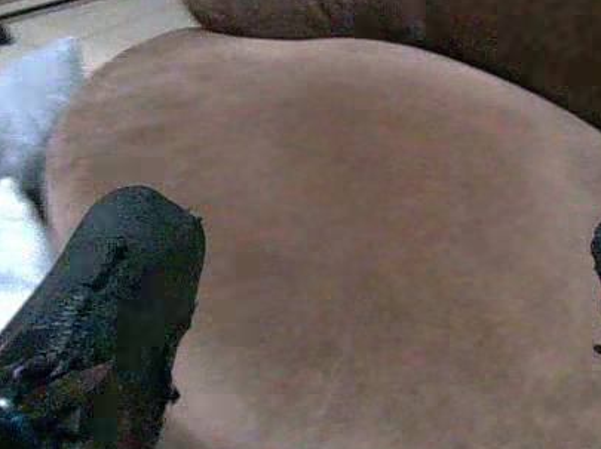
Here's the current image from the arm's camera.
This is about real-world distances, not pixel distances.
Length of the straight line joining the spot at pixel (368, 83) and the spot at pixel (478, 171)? It comes to 6.8 inches.
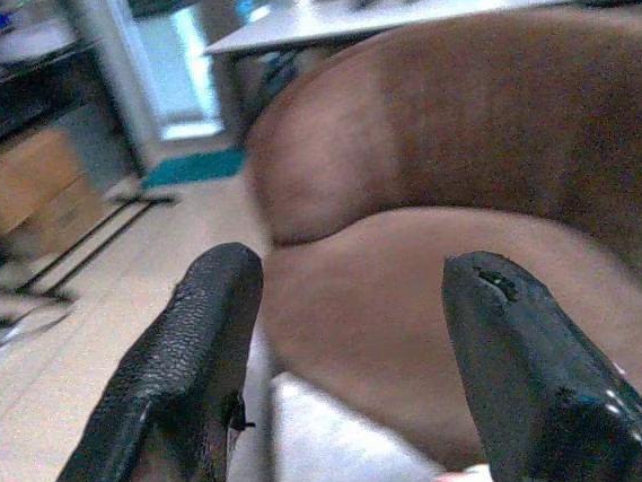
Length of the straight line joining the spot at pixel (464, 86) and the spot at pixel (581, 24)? It comes to 8.8 inches.
